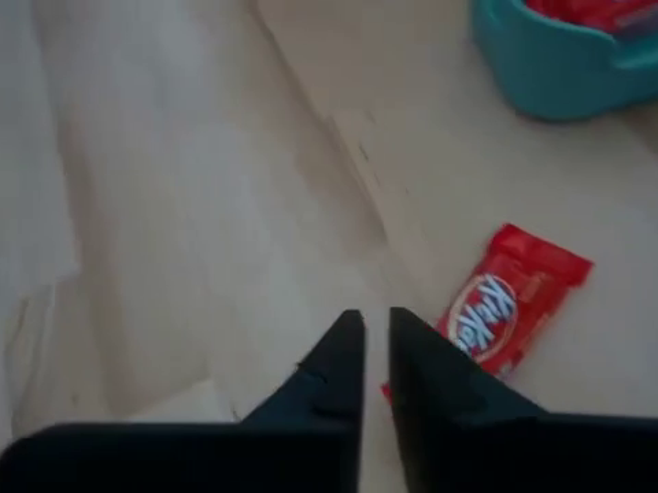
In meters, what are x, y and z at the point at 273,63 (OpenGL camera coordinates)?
(-0.030, 0.100, -0.244)

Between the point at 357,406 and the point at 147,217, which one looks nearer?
the point at 357,406

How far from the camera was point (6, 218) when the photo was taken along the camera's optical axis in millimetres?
241

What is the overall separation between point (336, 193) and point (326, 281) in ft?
0.137

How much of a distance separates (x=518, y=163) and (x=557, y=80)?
3.7 cm

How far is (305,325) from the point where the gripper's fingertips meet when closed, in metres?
0.078

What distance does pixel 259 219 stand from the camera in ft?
0.681

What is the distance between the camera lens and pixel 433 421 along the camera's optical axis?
0.066m

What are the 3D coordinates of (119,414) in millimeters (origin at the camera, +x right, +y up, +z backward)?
(-88, -71, -185)

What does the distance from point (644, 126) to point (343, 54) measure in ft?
0.470

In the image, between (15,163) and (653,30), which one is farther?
(15,163)

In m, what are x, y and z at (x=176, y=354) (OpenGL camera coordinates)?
(-0.066, -0.046, -0.190)

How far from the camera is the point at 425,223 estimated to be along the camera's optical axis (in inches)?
7.47

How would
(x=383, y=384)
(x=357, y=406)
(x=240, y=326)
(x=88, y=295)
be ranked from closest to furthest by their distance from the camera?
(x=357, y=406), (x=383, y=384), (x=240, y=326), (x=88, y=295)

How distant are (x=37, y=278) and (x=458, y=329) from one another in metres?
0.202

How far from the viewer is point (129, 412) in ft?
0.604

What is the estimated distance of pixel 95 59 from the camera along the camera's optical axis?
277mm

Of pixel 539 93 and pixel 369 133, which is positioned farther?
pixel 369 133

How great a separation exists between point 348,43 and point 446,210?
0.366 ft

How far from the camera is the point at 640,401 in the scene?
5.89 inches

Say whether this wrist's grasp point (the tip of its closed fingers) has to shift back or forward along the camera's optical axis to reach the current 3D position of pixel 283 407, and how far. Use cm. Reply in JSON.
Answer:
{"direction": "back", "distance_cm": 4.8}

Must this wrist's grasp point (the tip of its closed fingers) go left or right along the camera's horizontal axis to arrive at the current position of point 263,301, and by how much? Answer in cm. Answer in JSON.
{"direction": "left", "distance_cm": 3.7}

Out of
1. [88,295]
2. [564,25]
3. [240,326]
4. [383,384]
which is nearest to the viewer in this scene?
[564,25]

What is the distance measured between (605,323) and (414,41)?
0.159 meters

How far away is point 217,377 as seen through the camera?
0.182 metres

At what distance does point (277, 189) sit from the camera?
21.2 cm

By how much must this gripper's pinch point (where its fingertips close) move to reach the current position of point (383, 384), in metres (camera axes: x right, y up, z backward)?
(0.011, -0.033, -0.059)
